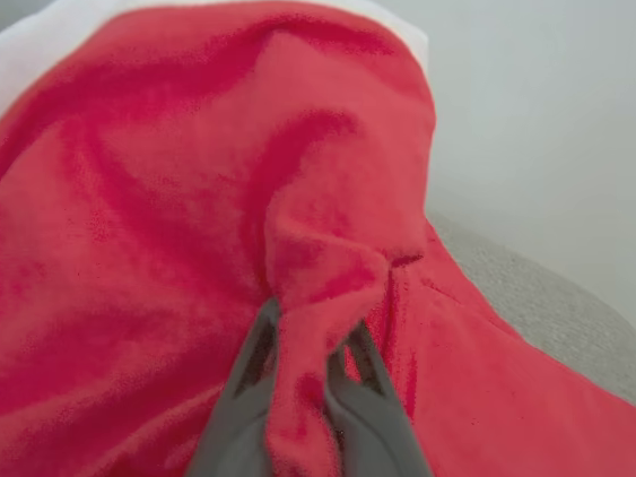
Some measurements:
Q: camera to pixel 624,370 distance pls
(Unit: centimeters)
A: Approx. 28.6 cm.
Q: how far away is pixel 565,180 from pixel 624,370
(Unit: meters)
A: Approx. 0.188 m.
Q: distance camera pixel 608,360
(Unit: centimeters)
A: Approx. 28.6 cm.
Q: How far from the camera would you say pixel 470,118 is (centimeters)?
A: Approx. 41.8 cm.
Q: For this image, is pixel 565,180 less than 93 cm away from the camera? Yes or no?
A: Yes.
